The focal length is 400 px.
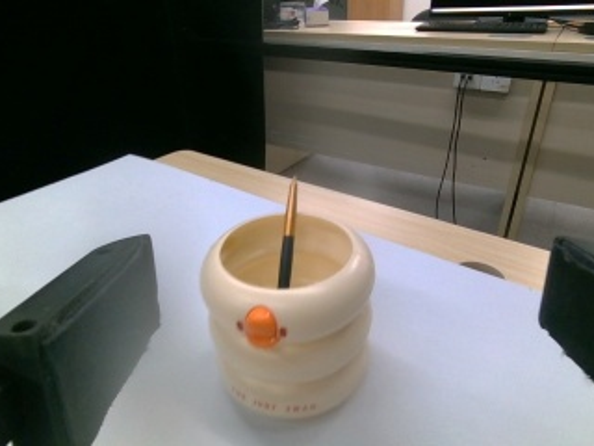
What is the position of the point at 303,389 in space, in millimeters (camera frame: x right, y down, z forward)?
(4, 96, 233)

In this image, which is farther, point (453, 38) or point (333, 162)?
point (333, 162)

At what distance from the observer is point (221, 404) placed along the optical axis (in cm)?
26.3

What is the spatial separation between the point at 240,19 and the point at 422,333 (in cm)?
124.9

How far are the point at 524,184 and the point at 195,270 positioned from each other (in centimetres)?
135.0

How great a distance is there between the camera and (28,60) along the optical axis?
3.705 feet

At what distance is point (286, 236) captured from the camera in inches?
10.33

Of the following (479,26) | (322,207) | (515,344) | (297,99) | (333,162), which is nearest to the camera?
(515,344)

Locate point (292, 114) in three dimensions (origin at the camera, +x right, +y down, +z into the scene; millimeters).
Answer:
(-19, -484, 1796)

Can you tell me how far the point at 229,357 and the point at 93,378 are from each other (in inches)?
7.29

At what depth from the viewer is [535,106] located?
1260mm

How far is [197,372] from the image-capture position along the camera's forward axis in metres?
0.285

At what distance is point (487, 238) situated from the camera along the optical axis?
17.40 inches

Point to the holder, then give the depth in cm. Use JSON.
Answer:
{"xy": [288, 311], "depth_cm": 20.1}

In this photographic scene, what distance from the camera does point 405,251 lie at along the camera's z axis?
39.6 centimetres

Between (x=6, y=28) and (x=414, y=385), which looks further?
(x=6, y=28)

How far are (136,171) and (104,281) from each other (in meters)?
0.573

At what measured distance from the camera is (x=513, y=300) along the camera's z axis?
329 mm
